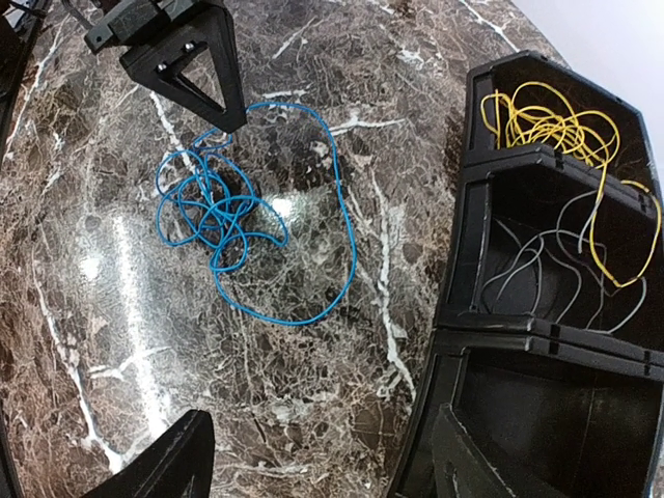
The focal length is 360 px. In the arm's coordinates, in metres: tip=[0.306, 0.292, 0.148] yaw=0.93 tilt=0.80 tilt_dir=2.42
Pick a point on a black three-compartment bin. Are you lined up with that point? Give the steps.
Black three-compartment bin: at (537, 404)
Going straight down, the gripper lands at: (309, 399)
Error right in the picture ≈ 0.172 m
Error up in the picture ≈ -0.019 m
Picture right, in the arm's axes = (cos(yaw), sin(yaw)) = (cos(0.93), sin(0.93)) = (0.598, 0.802)
Picture up, in the arm's axes = (-sin(yaw), cos(yaw)) = (-0.802, 0.598)
Move = error right * picture right + error up * picture up = 0.172 * (0.598, 0.802) + (-0.019) * (-0.802, 0.598) = (0.118, 0.127) m
New position = tip + move = (0.306, 0.292) + (0.118, 0.127) = (0.424, 0.419) m
Distance to move = sqrt(0.118^2 + 0.127^2) = 0.173 m
Lined up (within 0.02 m)? 0.173 >= 0.02, so no
